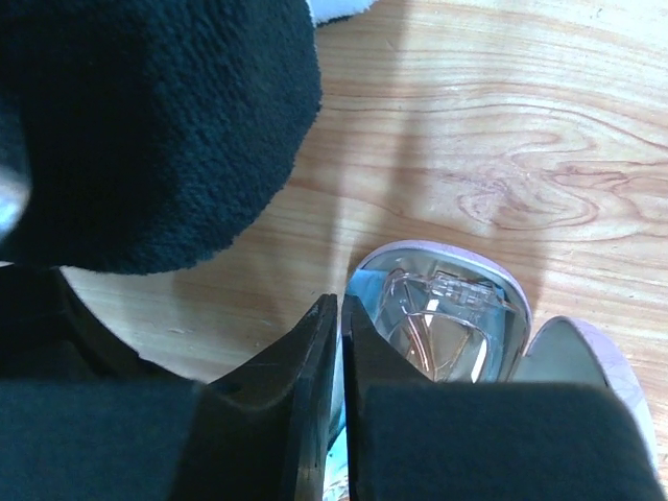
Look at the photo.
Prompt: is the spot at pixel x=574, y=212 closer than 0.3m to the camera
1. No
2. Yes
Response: 2

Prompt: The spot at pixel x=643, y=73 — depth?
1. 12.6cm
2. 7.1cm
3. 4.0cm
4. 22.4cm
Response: 1

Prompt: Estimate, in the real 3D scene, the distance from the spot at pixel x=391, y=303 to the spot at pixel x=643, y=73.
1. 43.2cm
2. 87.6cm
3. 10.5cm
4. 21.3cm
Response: 3

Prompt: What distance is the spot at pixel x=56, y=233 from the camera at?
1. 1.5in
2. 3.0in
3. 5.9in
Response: 2

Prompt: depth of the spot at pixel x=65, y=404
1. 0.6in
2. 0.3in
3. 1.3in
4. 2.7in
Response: 3

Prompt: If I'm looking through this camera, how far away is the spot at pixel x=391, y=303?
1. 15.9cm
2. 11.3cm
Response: 1

